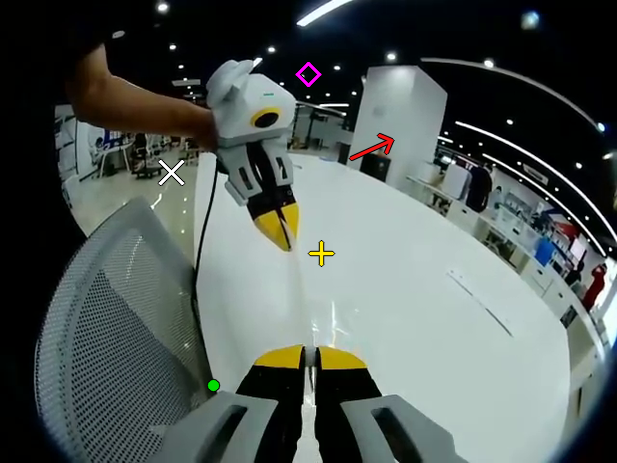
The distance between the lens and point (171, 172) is 338.9 centimetres.
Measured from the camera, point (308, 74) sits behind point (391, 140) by 162.0 centimetres.
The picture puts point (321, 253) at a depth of 43.3 centimetres.
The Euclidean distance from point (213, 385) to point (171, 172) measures 462.5 centimetres.
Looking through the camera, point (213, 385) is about 17.9 centimetres away.
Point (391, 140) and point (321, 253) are 262.0 centimetres apart.
